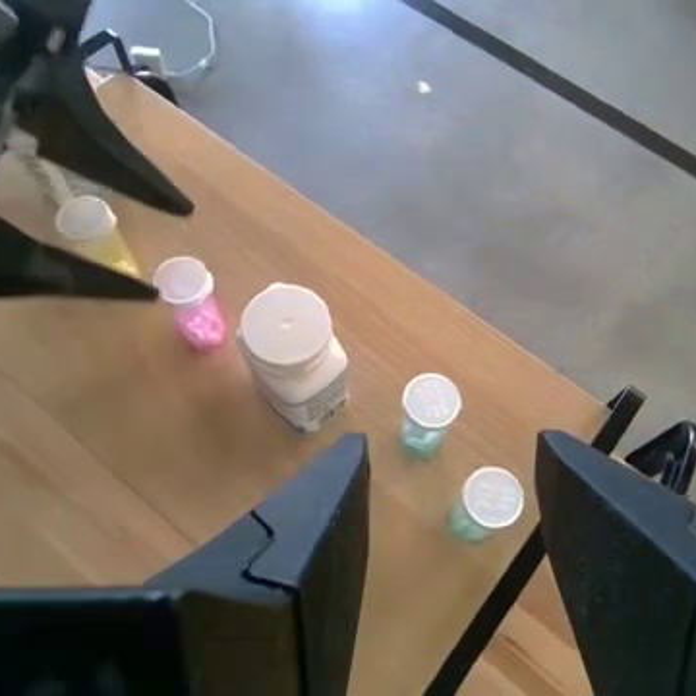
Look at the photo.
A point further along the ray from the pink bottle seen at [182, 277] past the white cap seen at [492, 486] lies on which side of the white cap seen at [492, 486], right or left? right
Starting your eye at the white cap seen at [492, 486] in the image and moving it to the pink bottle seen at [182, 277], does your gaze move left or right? left
